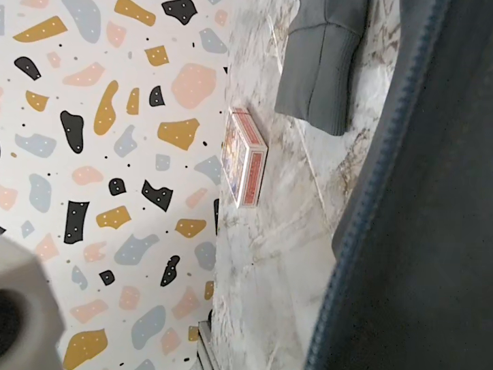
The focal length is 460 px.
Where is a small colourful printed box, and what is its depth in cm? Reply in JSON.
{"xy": [242, 147], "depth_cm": 41.0}
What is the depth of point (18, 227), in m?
0.563
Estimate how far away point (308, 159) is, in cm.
31.7
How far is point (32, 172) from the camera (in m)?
0.562
